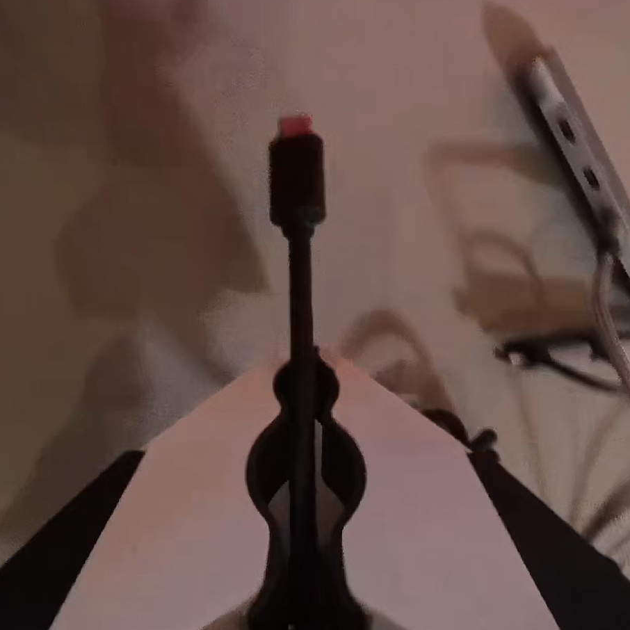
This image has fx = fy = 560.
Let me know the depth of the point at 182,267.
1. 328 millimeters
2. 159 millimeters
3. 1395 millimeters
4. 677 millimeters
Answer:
2
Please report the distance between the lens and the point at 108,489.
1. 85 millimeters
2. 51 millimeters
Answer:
1
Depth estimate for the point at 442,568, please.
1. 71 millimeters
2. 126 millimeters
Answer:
1
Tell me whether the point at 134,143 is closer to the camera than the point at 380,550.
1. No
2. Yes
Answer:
1
